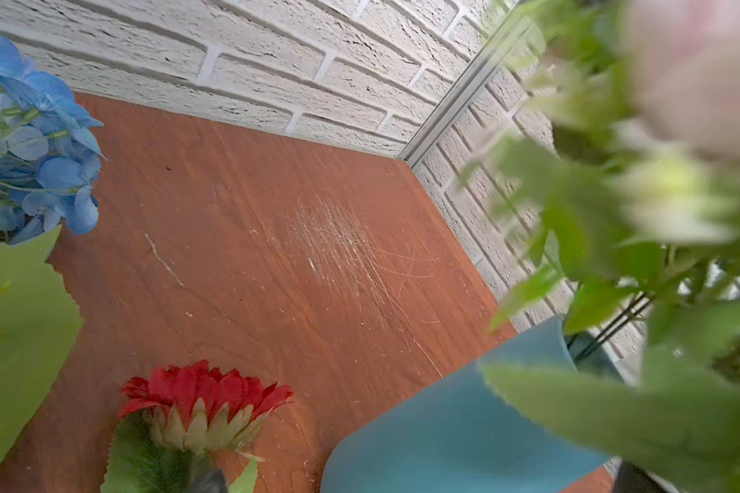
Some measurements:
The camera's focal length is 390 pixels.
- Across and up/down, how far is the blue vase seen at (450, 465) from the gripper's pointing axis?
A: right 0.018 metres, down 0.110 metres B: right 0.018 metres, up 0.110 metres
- A
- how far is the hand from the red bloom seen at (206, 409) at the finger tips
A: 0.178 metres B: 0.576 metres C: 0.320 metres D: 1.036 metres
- A
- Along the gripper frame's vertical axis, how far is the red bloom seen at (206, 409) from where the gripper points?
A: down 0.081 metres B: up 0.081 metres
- A
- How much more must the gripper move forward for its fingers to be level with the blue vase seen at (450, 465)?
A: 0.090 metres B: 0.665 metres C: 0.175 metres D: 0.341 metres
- A
